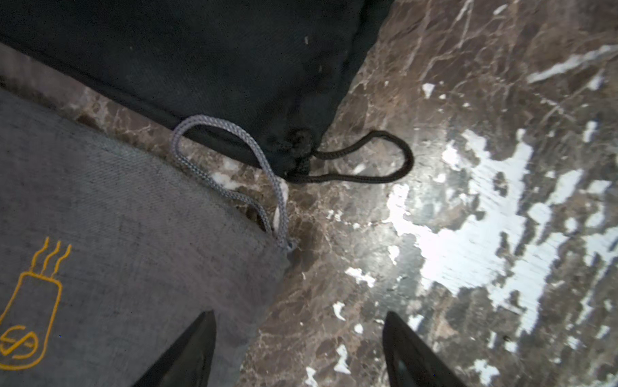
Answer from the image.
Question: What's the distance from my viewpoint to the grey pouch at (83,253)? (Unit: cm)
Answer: Roughly 11.0 cm.

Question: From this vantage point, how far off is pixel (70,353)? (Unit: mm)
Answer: Roughly 115 mm.

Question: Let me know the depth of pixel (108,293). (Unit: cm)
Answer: Roughly 11.5 cm.

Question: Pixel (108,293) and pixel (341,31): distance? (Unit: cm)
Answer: Roughly 16.7 cm.

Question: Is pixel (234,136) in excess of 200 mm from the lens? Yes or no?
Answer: No.

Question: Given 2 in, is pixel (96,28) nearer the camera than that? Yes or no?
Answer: No.

